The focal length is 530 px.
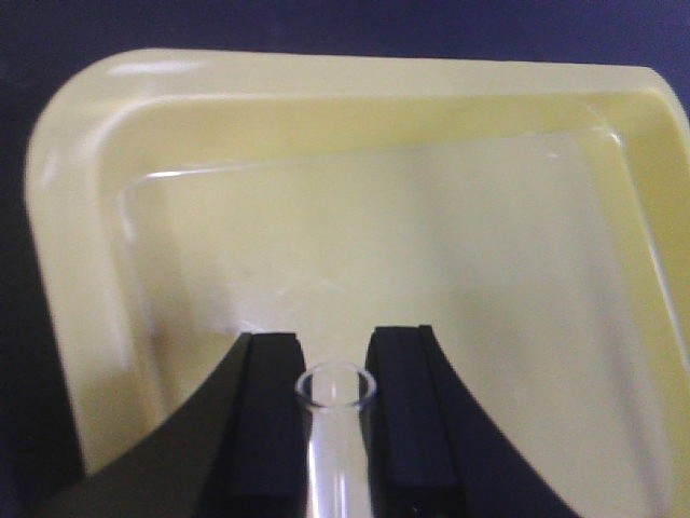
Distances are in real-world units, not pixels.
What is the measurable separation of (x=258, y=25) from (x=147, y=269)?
10.3 cm

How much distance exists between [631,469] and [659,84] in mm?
208

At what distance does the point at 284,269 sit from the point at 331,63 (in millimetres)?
72

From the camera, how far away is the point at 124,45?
17.3 centimetres

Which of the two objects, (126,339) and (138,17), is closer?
(126,339)

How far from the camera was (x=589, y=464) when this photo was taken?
0.853ft

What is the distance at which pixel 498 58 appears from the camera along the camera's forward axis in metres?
0.28

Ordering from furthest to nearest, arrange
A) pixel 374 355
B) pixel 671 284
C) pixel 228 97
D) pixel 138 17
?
pixel 671 284, pixel 138 17, pixel 228 97, pixel 374 355

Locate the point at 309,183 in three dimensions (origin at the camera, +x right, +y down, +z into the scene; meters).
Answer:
(-0.009, -0.020, 0.200)

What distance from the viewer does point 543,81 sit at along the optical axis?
240 millimetres

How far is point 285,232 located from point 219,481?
12.7cm

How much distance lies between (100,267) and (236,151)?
0.07 meters

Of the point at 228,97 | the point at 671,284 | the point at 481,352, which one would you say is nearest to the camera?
the point at 228,97

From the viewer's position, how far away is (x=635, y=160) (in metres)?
0.32

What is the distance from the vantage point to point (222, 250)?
0.18 metres

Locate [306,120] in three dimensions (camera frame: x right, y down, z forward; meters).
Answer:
(-0.009, -0.040, 0.180)

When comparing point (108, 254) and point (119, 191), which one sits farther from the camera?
point (119, 191)

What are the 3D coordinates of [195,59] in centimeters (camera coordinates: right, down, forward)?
(-3.9, -5.0, 14.9)

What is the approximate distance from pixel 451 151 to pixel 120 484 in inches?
8.12

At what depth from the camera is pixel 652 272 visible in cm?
31.4

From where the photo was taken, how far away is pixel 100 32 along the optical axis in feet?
0.56

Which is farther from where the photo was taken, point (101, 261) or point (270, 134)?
point (270, 134)

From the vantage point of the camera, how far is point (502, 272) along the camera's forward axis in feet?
0.82
